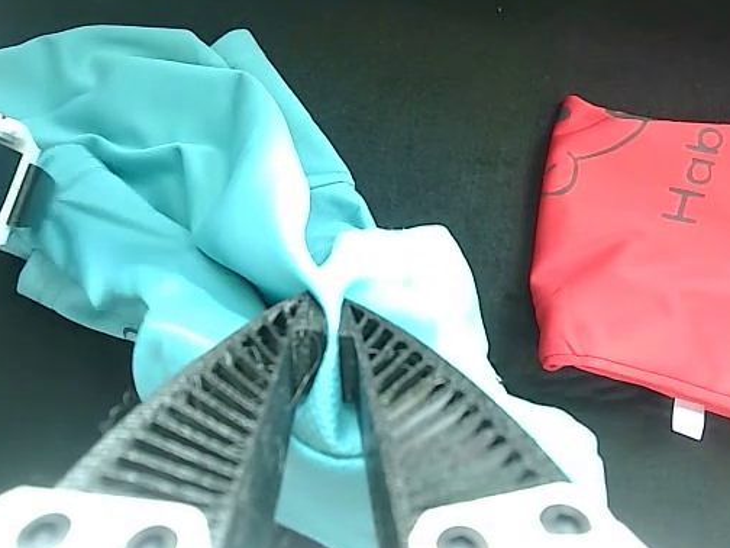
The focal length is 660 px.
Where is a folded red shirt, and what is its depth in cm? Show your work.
Position in the image: (682, 268)
Edges: (672, 418), (682, 123)
Span in pixels = sqrt((682 - 672)^2 + (418 - 123)^2) = 295 px
Real span: about 14.2 cm
Depth = focal length * real span / span in pixels = 660 * 14.2 / 295 = 31.8 cm
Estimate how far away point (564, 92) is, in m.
0.348
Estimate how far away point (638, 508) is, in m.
0.309
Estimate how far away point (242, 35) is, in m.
0.338
